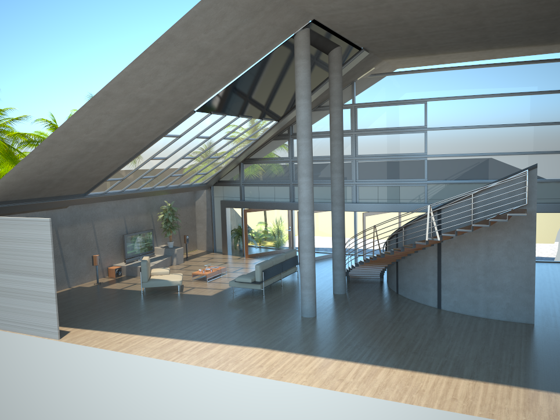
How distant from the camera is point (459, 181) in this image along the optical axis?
1701 centimetres

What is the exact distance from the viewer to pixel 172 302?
47.3 feet

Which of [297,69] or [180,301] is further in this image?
[180,301]

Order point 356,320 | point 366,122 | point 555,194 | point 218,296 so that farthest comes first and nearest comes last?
1. point 366,122
2. point 555,194
3. point 218,296
4. point 356,320

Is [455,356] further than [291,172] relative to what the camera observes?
No

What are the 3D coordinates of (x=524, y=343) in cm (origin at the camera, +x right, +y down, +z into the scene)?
(499, 273, 1055)

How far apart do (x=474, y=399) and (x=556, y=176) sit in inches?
418

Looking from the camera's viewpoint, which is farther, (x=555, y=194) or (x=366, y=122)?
(x=366, y=122)

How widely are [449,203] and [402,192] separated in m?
5.29

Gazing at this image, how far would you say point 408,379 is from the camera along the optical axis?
29.7 feet

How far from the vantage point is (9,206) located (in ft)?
43.4

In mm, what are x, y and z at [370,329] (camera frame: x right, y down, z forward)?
(2050, 2715, 11670)

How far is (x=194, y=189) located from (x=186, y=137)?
20.1 ft

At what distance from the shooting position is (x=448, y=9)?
11.5 meters

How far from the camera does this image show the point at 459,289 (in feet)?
41.3

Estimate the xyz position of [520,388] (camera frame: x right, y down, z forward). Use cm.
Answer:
(400, 296, 857)

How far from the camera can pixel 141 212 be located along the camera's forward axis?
64.2ft

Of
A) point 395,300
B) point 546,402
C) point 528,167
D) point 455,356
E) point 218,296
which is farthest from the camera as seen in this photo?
point 218,296

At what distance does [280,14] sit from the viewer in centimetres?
1091

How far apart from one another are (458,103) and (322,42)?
5958 mm

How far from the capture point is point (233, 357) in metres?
10.2

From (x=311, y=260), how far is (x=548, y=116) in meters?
9.35

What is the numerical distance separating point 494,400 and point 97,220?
1370 cm
